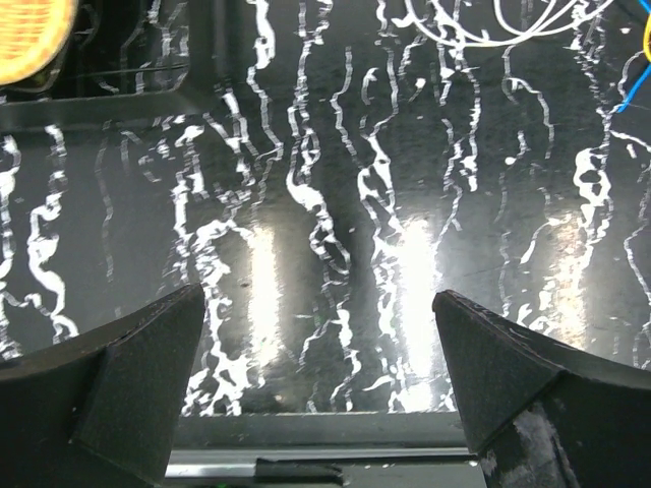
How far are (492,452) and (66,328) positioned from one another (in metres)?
0.338

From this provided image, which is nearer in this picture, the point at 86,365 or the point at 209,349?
the point at 86,365

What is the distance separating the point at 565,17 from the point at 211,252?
12.69 inches

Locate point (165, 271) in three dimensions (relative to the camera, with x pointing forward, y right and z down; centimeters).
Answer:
(31.6, -12.9, 1.9)

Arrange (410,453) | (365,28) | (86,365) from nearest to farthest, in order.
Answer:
(86,365), (365,28), (410,453)

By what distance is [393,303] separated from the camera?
0.310 meters

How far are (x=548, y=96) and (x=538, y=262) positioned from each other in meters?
0.127

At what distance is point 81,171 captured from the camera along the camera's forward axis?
314 mm

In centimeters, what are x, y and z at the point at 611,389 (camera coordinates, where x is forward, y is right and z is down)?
(6.3, 4.6, 2.3)

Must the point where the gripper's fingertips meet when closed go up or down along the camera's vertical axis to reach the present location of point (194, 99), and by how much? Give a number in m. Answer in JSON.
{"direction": "up", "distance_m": 0.120}

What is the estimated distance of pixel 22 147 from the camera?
31.5 cm

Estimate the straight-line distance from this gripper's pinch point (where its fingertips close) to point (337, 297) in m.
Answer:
0.164

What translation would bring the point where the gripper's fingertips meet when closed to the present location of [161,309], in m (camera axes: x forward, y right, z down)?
(-0.038, -0.045, -0.002)

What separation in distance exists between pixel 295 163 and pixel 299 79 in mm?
64

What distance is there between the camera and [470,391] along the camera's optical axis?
0.117 metres

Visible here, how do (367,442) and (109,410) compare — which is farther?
(367,442)

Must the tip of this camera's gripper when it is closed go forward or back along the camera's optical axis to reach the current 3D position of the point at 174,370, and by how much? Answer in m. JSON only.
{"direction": "back", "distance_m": 0.032}

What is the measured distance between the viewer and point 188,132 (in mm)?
309

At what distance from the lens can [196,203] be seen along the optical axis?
1.023 feet

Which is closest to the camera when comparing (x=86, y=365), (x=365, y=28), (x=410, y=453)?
(x=86, y=365)

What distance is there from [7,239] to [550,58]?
450mm

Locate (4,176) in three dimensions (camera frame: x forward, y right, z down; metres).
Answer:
(0.317, -0.260, -0.058)

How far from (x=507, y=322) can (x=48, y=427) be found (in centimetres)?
10.5

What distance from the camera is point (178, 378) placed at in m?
0.121

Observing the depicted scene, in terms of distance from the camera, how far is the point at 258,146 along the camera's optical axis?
307mm

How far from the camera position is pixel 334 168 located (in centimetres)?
30.6

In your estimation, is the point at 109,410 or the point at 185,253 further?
the point at 185,253
